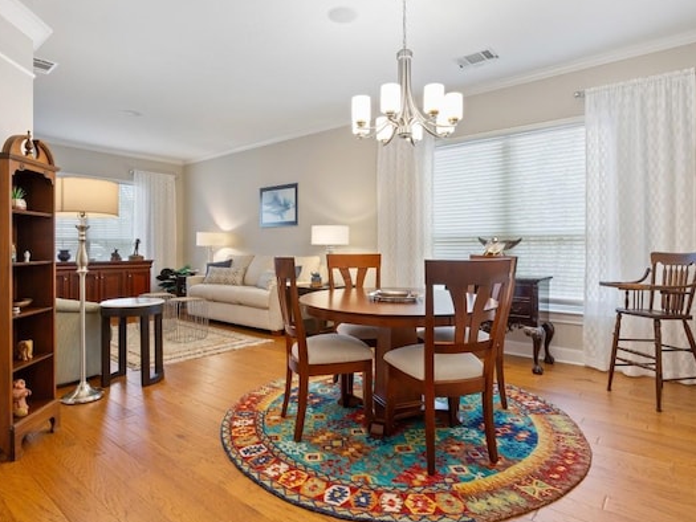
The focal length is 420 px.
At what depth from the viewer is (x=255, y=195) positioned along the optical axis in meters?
6.51

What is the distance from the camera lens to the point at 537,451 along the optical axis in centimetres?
213

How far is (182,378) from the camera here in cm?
333

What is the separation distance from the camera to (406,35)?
3.15 m

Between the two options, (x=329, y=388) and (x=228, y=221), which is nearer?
(x=329, y=388)

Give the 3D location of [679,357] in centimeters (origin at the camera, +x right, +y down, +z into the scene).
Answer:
(250, 72, 326)

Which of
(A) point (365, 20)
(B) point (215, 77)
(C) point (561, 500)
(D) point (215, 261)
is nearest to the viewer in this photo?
(C) point (561, 500)

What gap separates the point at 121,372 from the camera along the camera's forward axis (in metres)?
3.31

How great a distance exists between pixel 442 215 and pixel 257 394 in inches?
106

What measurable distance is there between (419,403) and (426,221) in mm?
2395

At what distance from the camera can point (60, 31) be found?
304 centimetres

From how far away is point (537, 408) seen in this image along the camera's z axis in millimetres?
2694

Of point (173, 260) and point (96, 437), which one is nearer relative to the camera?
point (96, 437)

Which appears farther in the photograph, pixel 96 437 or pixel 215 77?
pixel 215 77

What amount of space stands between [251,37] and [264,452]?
2.87m

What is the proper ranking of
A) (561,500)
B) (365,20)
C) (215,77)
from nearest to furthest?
(561,500)
(365,20)
(215,77)

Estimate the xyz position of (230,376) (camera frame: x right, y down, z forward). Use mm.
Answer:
(-938, 919, 3367)

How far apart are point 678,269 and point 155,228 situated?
6.83m

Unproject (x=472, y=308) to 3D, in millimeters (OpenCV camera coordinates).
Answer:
(591, 222, 2028)

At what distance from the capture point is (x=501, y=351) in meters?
2.42

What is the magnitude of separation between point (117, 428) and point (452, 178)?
367cm

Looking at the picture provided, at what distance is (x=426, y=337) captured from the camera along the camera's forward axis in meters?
1.87

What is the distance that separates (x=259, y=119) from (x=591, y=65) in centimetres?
361
